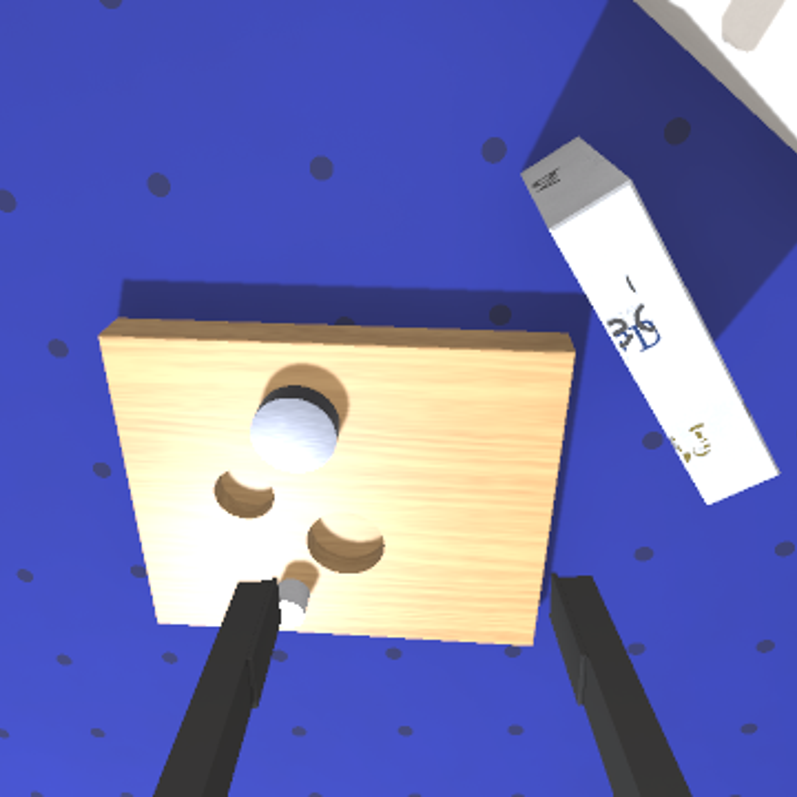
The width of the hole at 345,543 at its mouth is 0.03 meters.
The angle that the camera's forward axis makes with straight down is 28°.
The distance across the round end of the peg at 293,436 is 0.03 meters.
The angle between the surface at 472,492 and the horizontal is 0°.
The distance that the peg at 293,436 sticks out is 0.01 meters.
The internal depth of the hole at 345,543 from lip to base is 0.01 meters.
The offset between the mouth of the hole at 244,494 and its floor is 0.01 meters.
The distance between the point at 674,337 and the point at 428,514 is 0.13 meters.
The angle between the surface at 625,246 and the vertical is 90°.
